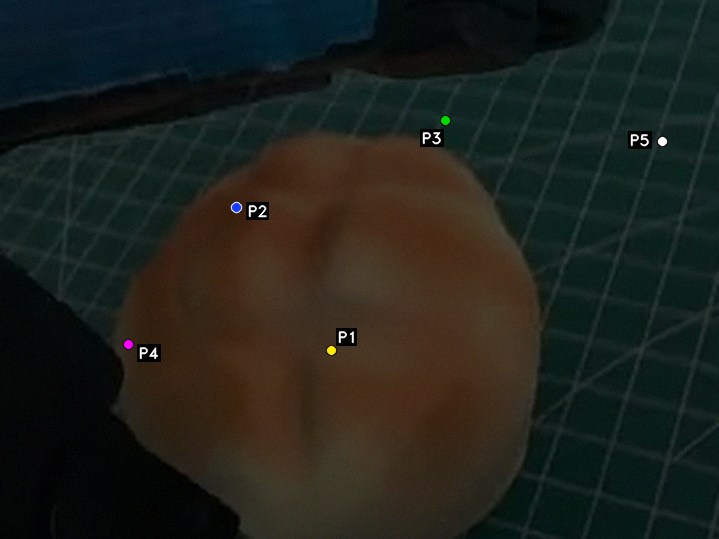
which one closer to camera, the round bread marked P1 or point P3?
the round bread marked P1
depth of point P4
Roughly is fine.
171 millimeters
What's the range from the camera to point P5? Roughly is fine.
216 millimeters
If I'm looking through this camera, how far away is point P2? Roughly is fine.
168 millimeters
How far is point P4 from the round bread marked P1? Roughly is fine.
39 millimeters
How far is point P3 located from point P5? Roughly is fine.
48 millimeters
